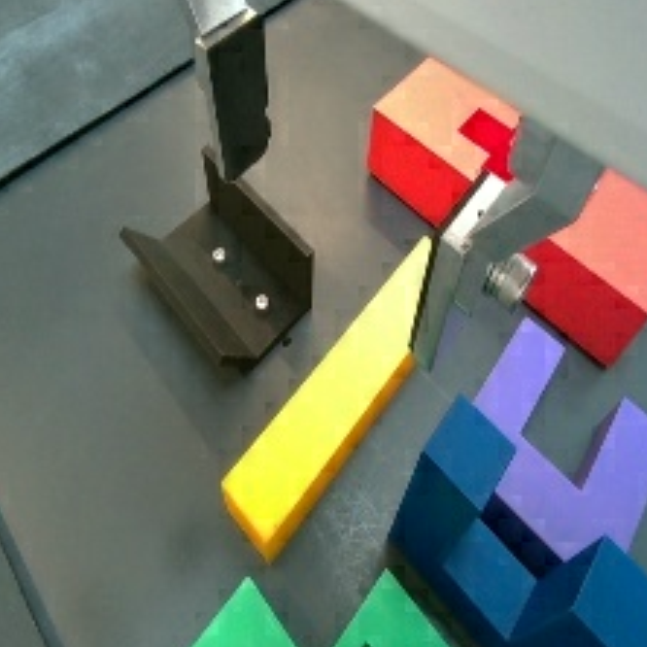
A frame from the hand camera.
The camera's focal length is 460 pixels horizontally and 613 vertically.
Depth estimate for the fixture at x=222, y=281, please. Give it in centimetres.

I'd estimate 35.2cm.

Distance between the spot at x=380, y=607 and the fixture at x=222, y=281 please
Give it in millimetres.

Best guess: 209mm.

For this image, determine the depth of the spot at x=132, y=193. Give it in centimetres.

Maybe 39.9cm.

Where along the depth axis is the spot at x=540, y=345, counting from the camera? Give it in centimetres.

31.0cm or so.

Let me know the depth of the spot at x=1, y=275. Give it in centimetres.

Close to 35.4cm.

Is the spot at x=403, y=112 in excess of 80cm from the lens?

Nope.

